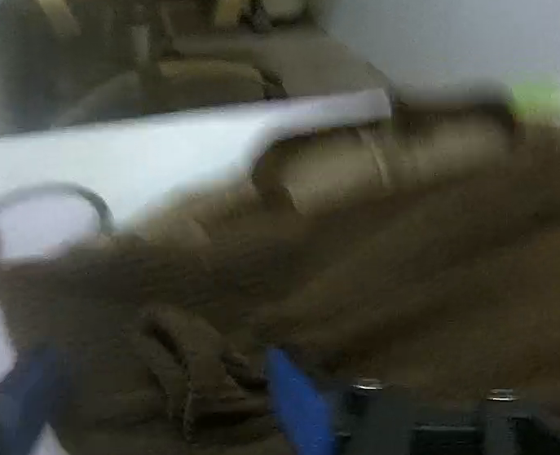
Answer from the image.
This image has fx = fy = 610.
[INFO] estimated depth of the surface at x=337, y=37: 67.9 inches
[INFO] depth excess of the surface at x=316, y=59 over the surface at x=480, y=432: 64.1 inches
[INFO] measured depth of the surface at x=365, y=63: 63.6 inches
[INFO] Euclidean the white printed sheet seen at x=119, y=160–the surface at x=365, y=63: 56.6 inches
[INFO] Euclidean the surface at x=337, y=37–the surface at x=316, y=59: 3.8 inches
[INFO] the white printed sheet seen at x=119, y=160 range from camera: 10.8 inches
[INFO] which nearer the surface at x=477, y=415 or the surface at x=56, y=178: The surface at x=477, y=415
